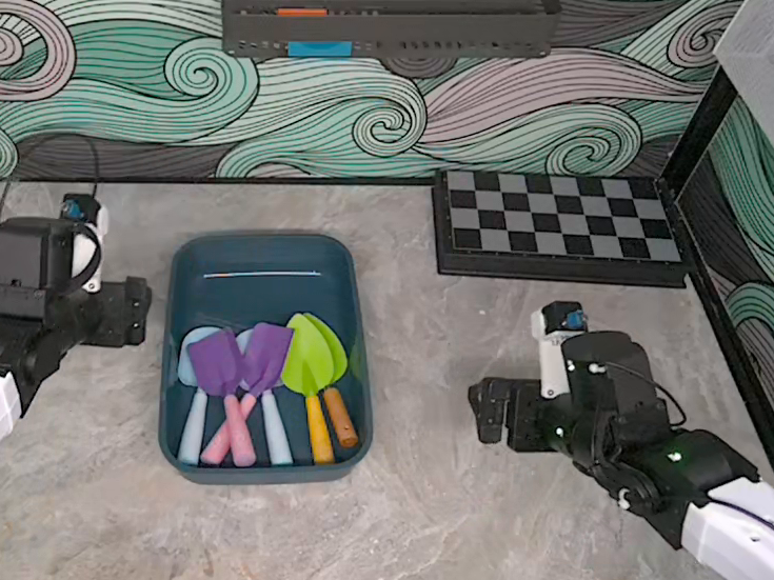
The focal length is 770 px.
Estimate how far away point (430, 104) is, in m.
1.180
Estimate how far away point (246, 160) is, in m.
1.248
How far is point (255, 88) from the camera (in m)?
1.156
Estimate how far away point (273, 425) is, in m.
0.939
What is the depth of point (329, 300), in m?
1.081
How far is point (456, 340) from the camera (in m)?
1.040
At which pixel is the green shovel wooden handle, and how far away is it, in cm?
(333, 341), 102.2 cm
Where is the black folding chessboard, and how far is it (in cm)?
(595, 226), 112.5 cm
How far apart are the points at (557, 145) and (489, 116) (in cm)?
13.7
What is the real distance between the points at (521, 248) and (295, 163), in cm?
38.9
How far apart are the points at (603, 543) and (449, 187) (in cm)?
54.0
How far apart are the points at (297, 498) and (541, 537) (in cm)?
28.2
